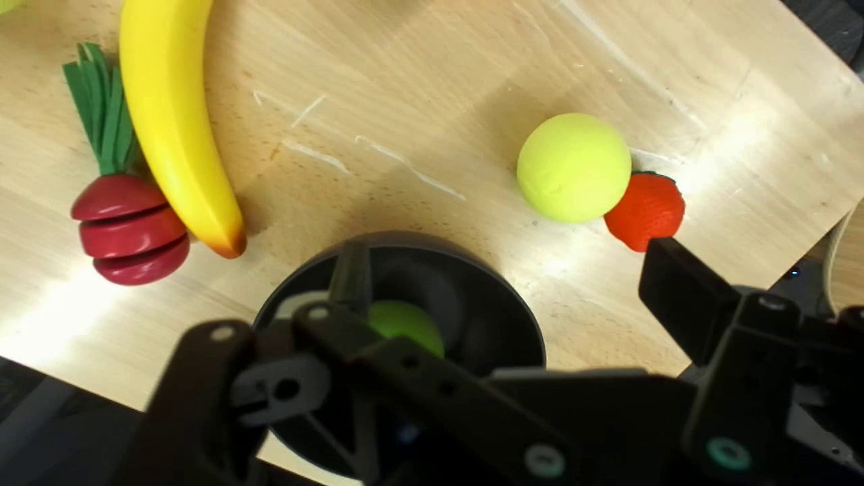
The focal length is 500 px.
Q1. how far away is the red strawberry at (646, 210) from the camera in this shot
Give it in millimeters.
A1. It's 283 millimeters away.

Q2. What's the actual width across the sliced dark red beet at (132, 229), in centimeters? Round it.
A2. I'd estimate 2 centimeters.

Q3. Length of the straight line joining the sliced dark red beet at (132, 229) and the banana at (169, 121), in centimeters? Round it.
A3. The distance is about 6 centimeters.

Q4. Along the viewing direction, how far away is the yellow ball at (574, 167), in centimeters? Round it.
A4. It's roughly 25 centimeters from the lens.

